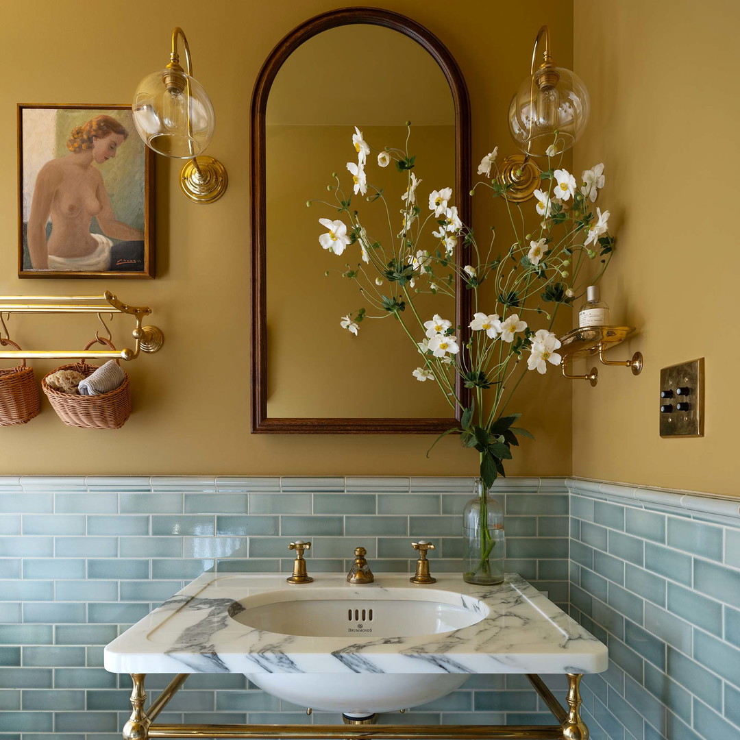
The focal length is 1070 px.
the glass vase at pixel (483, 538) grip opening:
0.08 m
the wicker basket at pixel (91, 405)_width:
0.19 m
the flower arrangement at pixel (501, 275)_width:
0.59 m
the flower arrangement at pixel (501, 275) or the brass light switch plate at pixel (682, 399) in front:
The brass light switch plate
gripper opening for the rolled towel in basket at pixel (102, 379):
0.05 m
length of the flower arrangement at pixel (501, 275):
0.91 m
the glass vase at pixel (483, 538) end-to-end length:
0.21 m
